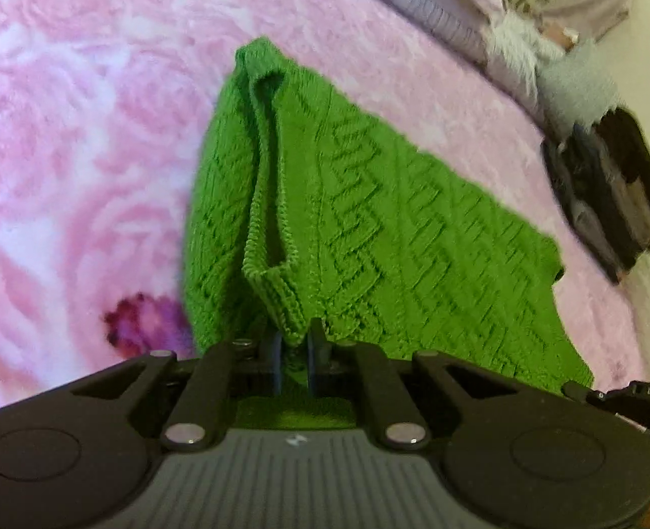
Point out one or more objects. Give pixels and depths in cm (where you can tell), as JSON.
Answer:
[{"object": "folded green knit sweater", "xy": [388, 227]}, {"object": "pink rose-patterned blanket", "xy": [30, 126], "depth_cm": 16.8}]

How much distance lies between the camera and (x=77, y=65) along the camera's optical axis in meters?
0.203

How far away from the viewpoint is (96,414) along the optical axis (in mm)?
60

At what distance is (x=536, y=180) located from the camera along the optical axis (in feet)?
2.204

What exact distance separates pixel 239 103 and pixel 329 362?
0.187 metres

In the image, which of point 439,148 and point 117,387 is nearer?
point 117,387

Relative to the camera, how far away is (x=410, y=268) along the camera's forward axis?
24.0 cm

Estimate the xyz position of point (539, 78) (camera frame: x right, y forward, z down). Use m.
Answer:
(0.581, 0.789, -0.472)

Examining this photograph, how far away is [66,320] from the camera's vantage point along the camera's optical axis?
15.1 cm

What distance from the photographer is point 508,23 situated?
89.2 centimetres

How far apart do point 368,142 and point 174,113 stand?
0.145m

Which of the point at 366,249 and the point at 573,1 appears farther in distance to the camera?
the point at 573,1

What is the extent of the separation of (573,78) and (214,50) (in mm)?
971

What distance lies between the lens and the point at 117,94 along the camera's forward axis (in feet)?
0.706

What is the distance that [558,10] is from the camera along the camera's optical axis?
1293 mm

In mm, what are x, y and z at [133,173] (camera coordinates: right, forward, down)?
(-115, 202, -54)

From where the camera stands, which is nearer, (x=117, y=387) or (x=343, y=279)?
(x=117, y=387)

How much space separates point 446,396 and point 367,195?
0.185 m
